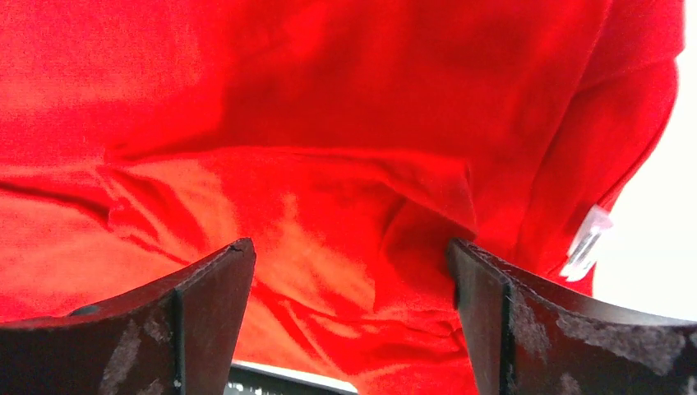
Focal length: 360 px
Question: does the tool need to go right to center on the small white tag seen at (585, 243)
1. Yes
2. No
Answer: 1

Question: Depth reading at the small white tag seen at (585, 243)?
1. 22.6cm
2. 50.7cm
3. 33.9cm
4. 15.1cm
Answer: 4

